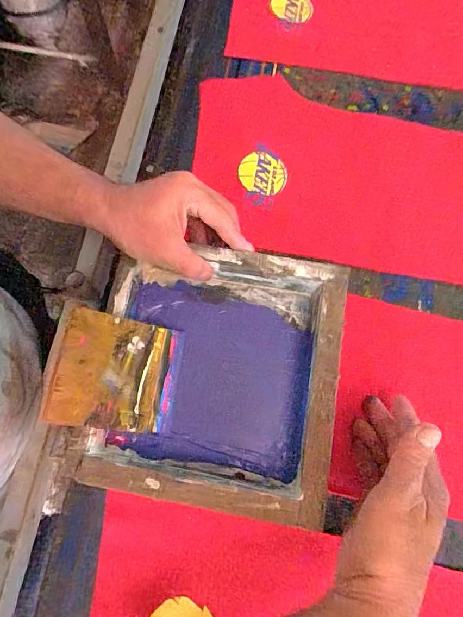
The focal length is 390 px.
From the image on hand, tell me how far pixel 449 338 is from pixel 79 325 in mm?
377

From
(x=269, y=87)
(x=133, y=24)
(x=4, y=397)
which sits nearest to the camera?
(x=4, y=397)

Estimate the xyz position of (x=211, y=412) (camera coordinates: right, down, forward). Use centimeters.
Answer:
(-2.1, 10.8, 40.0)

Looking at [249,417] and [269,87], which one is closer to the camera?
[249,417]

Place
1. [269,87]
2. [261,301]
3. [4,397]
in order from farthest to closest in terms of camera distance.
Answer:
[269,87], [261,301], [4,397]

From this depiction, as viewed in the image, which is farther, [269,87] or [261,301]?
[269,87]

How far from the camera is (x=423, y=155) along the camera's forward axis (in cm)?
47.3

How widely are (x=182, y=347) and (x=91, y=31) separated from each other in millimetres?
1841

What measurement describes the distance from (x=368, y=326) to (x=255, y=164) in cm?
23.2

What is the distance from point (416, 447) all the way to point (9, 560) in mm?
385

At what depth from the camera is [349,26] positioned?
0.65m

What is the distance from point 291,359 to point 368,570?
0.20 metres

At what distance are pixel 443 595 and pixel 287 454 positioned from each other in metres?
0.18

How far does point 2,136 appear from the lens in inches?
12.93

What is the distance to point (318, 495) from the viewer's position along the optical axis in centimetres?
32.7

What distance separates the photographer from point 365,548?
0.881 ft

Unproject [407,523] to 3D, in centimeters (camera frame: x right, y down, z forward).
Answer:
(12.0, 14.6, 26.2)

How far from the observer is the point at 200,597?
1.158ft

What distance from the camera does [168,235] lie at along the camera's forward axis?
0.36 metres

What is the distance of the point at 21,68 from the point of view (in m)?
1.56

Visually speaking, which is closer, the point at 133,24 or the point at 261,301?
the point at 261,301

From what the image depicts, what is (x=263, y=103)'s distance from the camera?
20.08 inches

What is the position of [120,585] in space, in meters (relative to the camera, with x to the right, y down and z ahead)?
(-0.103, 0.259, 0.360)
